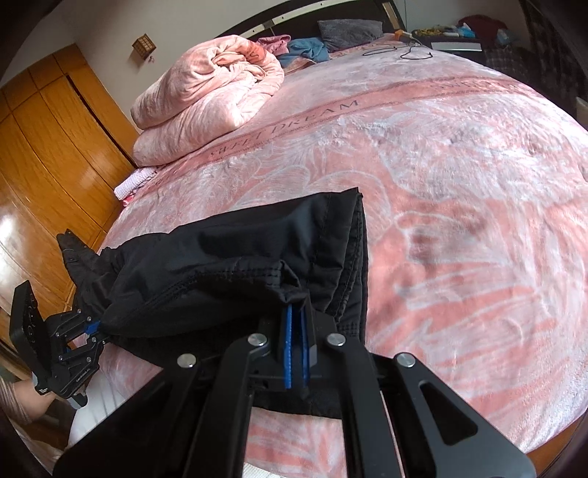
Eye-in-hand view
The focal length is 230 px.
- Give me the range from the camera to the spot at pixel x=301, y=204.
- 19.4 cm.
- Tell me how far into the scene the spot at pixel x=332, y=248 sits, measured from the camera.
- 16.4 cm.
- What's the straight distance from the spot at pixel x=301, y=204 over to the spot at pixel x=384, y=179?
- 10.3 cm.
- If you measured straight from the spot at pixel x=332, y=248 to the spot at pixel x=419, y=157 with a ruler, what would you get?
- 16.7 cm.
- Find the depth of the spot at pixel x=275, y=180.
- 32.2 cm.
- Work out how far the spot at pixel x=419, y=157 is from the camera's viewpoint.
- 22.3 cm.
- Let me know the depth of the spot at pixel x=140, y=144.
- 76.4 cm.
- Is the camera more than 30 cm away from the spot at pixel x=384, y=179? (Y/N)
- N.
